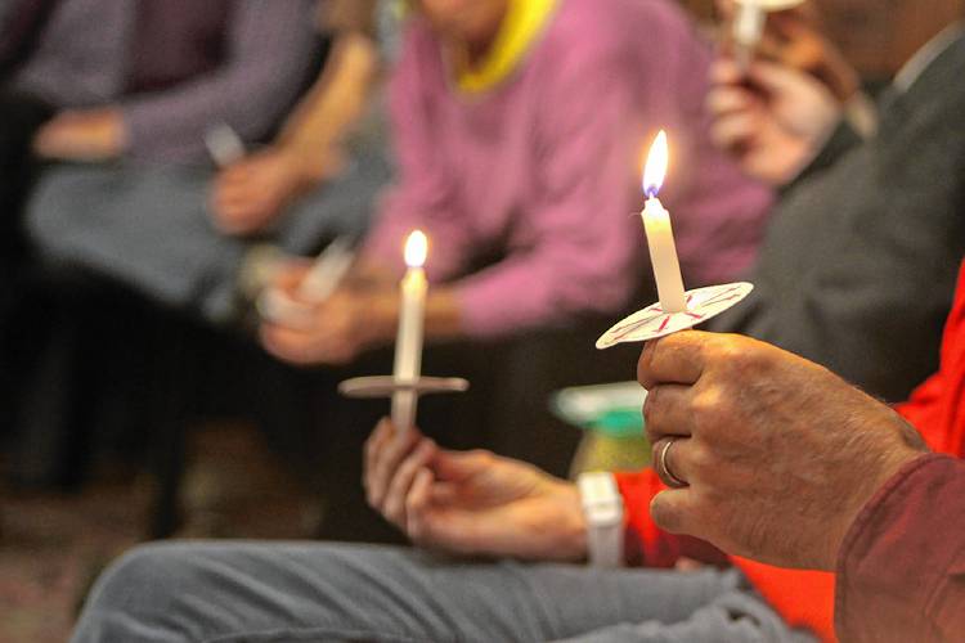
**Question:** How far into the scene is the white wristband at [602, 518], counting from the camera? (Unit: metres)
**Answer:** 1.388 metres

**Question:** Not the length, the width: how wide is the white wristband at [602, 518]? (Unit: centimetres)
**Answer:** 2.4 centimetres

